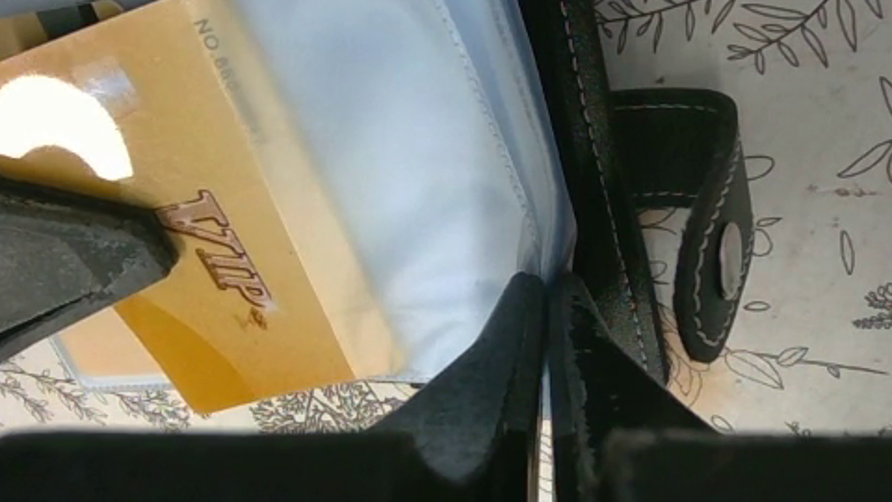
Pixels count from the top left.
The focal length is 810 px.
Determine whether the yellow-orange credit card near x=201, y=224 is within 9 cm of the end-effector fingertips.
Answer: yep
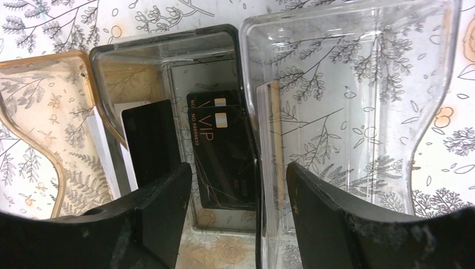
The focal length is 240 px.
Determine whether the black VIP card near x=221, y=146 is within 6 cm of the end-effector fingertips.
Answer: yep
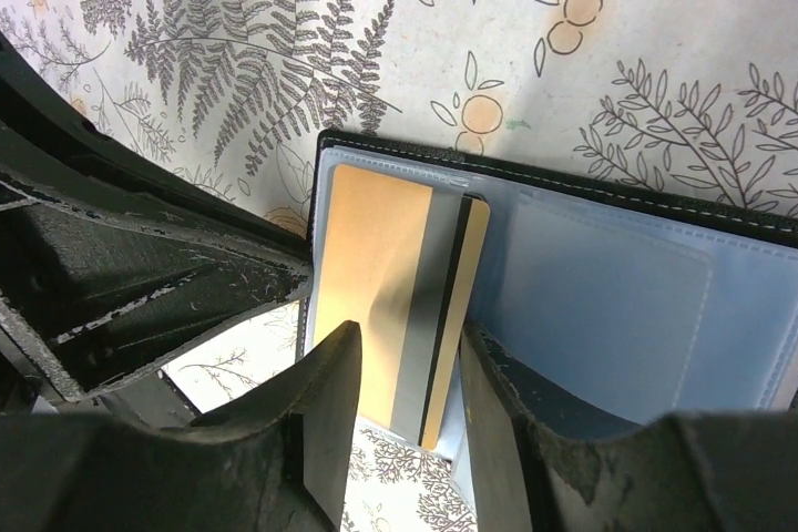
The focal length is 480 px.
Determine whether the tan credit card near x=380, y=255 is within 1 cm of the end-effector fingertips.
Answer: nope
